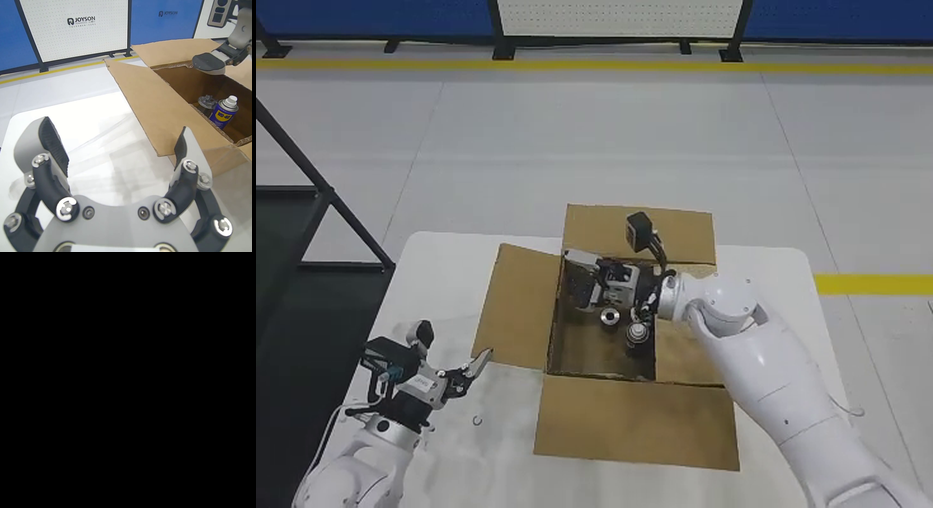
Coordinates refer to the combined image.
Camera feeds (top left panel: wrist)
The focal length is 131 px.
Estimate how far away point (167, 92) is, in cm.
22.1
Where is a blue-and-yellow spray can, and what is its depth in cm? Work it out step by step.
Position in the image: (223, 112)
Edges: (216, 104), (233, 116)
Apparent size = √((233 − 216)² + (116 − 104)²) = 21 px
Real size ≈ 4.6 cm
Depth = focal length × real size ÷ apparent size = 131 × 4.6 ÷ 21 = 28.7 cm
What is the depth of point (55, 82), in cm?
185.2
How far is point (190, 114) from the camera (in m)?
0.185
